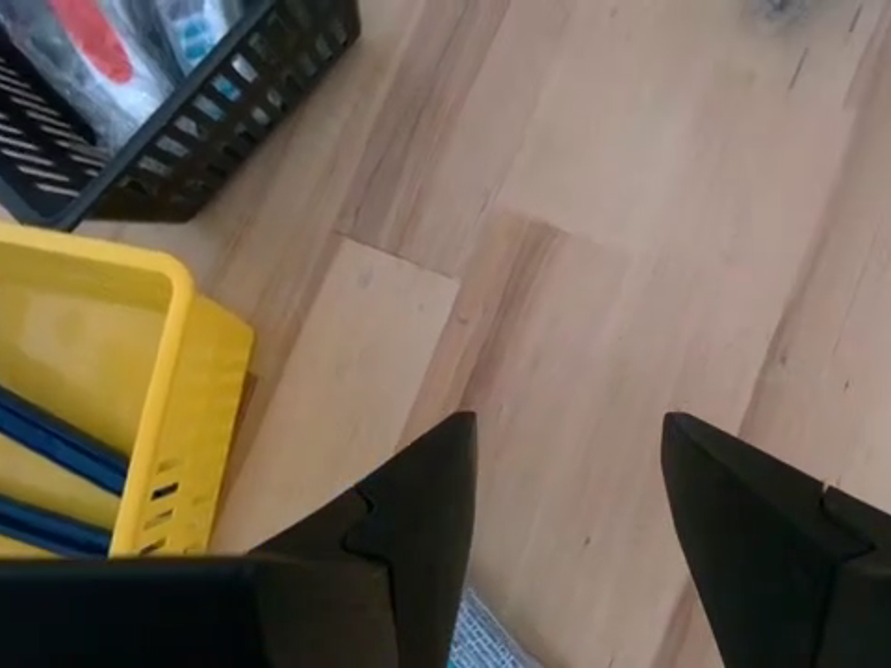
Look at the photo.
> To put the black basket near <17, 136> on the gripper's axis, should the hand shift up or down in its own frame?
You'd move up.
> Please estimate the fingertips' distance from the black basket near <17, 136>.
It's 7 inches.
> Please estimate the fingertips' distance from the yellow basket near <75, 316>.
It's 7 inches.
